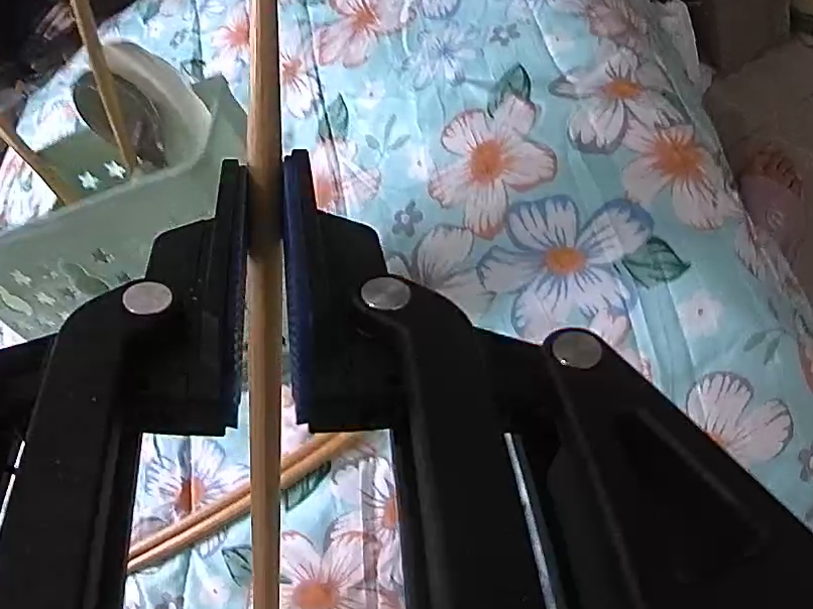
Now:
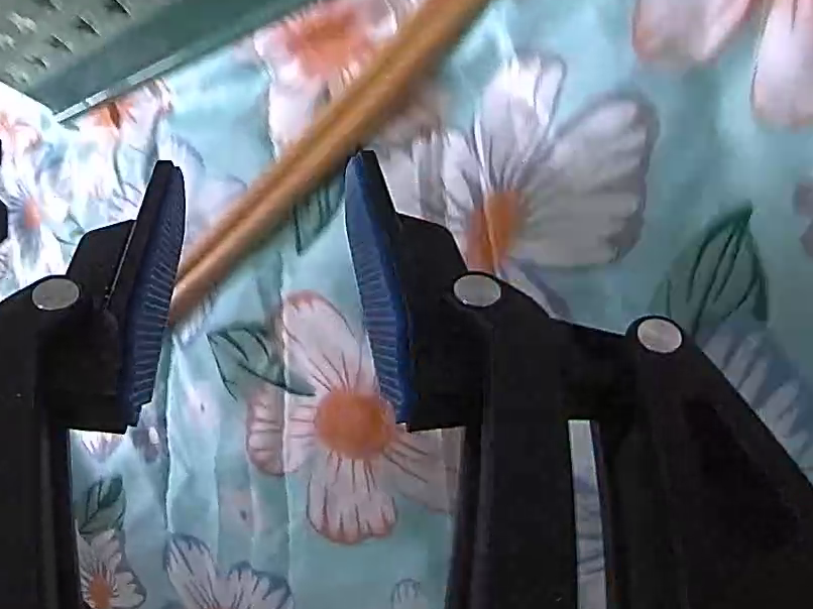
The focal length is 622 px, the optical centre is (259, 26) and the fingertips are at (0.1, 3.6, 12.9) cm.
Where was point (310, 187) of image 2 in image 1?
[297, 479]
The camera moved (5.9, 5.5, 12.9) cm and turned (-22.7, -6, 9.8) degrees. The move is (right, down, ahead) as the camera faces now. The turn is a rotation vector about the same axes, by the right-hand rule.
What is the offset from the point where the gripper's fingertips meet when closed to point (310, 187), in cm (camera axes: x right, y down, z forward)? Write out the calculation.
In image 1: (297, 479)
Lens distortion: too large to triangulate
Depth ~ 15.7 cm
Right of the camera = (x - centre x) * depth / focal length = (310 - 259) * 15.7 / 622 = 1.3 cm
Down from the camera = (y - centre y) * depth / focal length = (187 - 26) * 15.7 / 622 = 4.1 cm
Offset = (right, down, depth) - fingertips = (1.3, 4.1, 15.7) - (0.1, 3.6, 12.9) = (1.2, 0.5, 2.8) cm
Would the fingertips close on that exact spot? no
